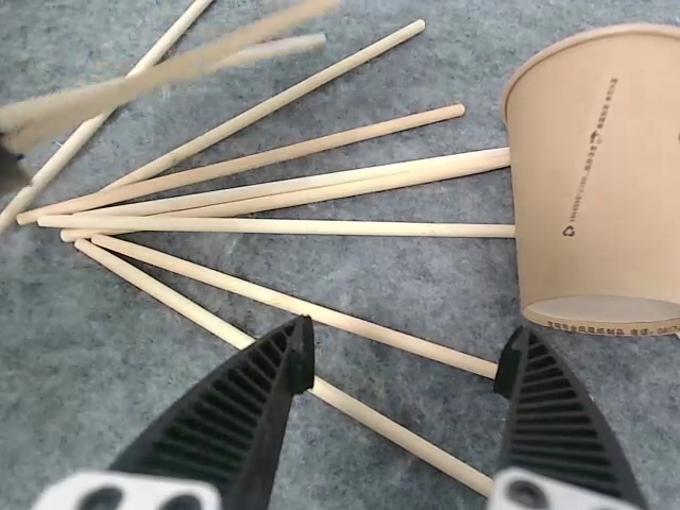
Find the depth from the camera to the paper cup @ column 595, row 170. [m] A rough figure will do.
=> Looks like 0.14 meters.
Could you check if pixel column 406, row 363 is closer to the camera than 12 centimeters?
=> no
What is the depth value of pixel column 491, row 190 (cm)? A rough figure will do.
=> That's 20 centimeters.
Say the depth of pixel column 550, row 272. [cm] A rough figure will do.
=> Pixel column 550, row 272 sits about 14 centimeters away.
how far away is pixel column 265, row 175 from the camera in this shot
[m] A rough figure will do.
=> Maybe 0.20 meters.
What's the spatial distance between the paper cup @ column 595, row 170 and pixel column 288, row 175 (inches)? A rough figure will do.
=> My estimate is 5 inches.
